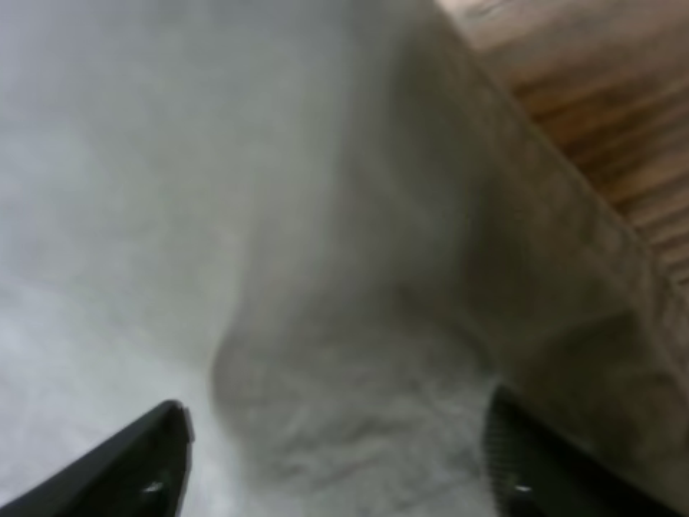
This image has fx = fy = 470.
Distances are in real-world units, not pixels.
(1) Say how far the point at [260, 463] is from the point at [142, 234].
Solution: 6.5 cm
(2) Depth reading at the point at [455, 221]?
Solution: 8.6 cm
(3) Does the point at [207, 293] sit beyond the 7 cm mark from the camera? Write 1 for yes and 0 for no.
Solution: 1
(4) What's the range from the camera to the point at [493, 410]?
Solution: 9.2 cm
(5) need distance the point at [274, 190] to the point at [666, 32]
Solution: 6.9 cm
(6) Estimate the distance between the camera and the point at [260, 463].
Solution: 12.1 cm
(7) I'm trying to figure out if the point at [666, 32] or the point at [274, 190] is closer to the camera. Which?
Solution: the point at [666, 32]
